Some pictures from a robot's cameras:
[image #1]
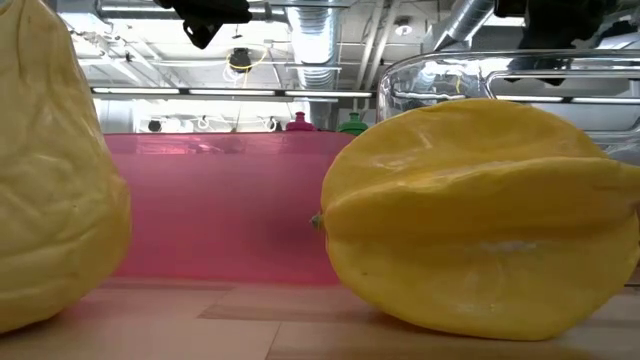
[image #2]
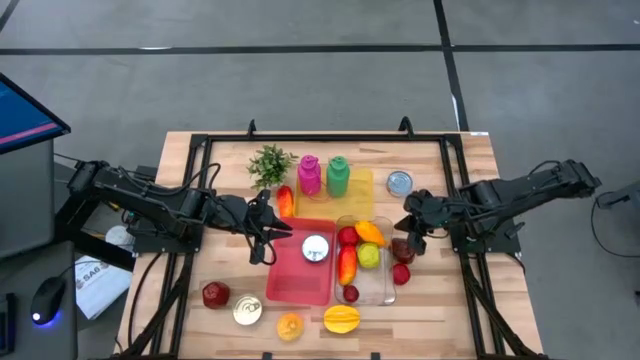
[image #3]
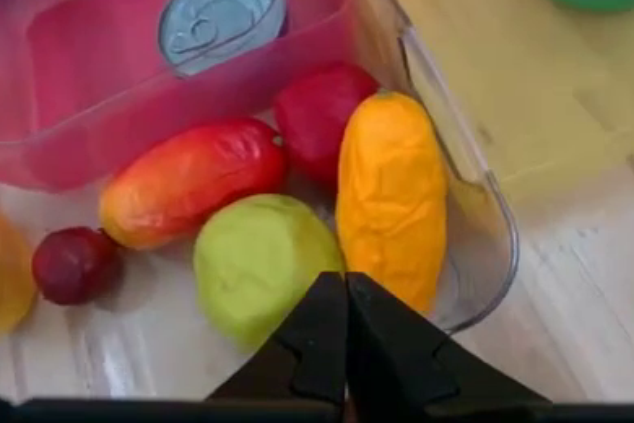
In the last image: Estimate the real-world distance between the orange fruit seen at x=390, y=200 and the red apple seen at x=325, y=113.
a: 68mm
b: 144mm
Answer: a
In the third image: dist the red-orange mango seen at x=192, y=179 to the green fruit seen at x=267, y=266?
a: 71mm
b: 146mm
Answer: a
